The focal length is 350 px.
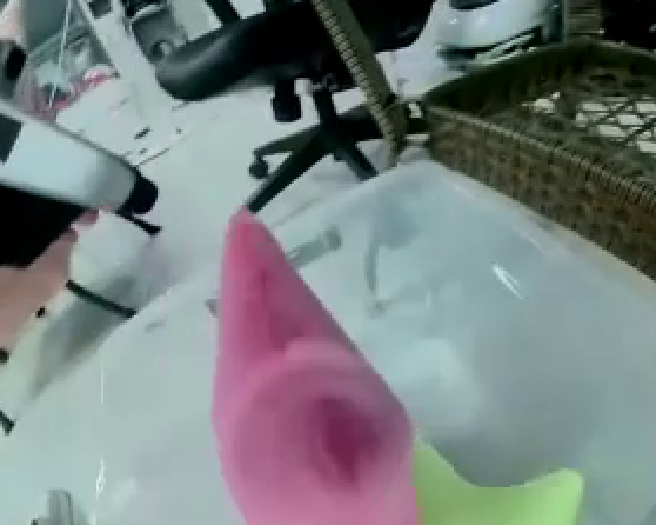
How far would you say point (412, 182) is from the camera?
1.313 ft

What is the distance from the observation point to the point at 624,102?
358 millimetres

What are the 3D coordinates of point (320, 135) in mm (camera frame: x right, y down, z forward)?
(-21, -309, 895)

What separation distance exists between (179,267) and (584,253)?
977 millimetres

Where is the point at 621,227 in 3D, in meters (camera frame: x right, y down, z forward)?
(0.215, -0.040, 0.219)

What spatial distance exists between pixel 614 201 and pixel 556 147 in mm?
64

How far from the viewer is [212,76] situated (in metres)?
0.568

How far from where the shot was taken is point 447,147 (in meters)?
0.367

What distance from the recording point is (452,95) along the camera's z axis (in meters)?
0.394

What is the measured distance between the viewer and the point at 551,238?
0.281 m

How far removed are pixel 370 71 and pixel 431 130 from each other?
8.7cm

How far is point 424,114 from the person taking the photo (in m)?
0.378

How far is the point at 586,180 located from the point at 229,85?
54.2 cm

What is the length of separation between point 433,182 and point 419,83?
80.4 cm

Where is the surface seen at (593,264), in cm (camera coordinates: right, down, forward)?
(21.5, -1.0, 24.8)

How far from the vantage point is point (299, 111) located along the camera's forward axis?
0.826m

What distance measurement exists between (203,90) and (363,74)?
0.377m

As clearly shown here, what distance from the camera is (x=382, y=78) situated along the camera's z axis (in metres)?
0.372
